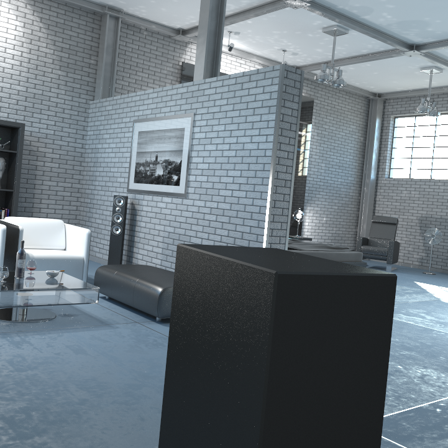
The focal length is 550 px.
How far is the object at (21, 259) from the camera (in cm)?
463.1
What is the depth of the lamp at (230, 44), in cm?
949.4
